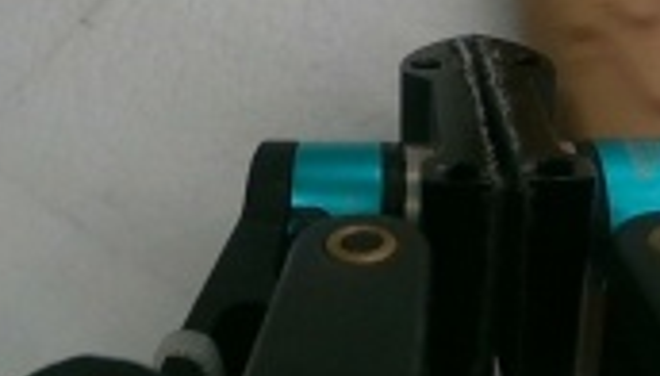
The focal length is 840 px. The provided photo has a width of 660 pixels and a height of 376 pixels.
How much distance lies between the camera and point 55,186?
11.2 cm

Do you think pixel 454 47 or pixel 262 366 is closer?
pixel 262 366

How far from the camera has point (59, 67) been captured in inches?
4.67

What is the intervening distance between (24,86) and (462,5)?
0.208 ft

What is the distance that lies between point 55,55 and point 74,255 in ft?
0.10

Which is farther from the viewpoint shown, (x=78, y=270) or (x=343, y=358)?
(x=78, y=270)

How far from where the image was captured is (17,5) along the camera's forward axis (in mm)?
123

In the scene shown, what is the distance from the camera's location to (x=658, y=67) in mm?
95

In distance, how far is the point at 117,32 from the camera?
0.12m

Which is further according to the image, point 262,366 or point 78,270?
point 78,270

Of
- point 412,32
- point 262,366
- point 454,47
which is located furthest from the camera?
point 412,32

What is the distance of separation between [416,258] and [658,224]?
0.071 ft

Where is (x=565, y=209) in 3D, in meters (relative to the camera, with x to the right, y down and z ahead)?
(0.021, 0.002, 0.075)

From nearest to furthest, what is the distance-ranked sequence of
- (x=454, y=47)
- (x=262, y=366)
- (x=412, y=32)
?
(x=262, y=366), (x=454, y=47), (x=412, y=32)

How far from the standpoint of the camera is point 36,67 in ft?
0.39

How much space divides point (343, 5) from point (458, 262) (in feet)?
0.19

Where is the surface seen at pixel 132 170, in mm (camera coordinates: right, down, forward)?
(-26, -3, 113)

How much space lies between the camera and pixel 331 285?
66 millimetres

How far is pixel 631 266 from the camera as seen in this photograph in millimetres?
68

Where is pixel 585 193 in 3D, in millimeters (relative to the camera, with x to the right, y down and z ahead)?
(23, 0, 75)

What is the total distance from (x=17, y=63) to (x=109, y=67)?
0.043ft

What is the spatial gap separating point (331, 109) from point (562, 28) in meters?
0.03

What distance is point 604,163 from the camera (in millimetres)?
79
